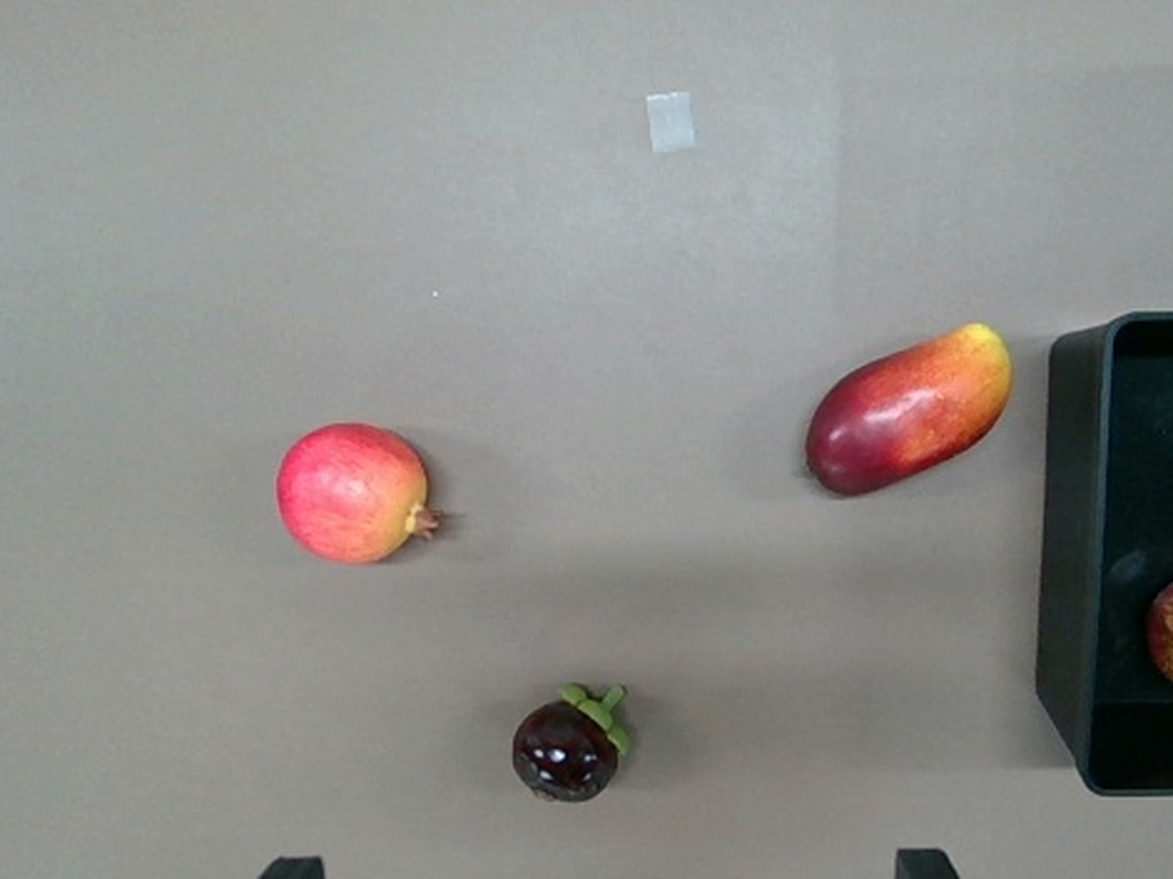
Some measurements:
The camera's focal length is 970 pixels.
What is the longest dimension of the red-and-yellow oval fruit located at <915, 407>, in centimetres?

About 11.2 centimetres, I think.

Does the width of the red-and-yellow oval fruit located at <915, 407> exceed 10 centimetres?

Nope

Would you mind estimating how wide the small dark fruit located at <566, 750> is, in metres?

Around 0.065 metres across.

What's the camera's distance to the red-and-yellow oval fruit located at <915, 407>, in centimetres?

Estimated at 49.2 centimetres.

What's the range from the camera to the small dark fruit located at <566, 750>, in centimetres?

53.5 centimetres.

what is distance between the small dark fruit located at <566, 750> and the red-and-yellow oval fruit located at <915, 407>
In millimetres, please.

Best guess: 264 millimetres.

